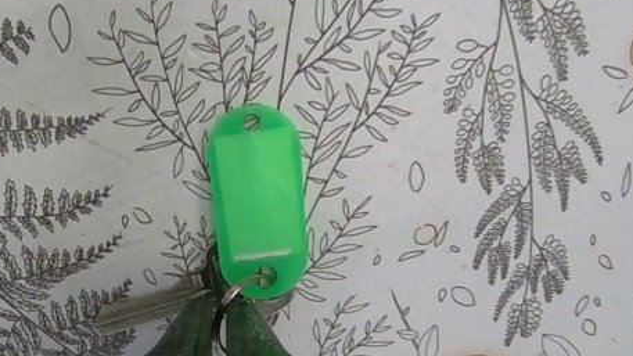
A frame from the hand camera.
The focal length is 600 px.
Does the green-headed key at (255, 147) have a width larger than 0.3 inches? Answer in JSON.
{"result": true}
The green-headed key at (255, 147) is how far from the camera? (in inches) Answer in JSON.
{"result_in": 5.1}
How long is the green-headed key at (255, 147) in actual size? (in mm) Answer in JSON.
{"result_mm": 46}
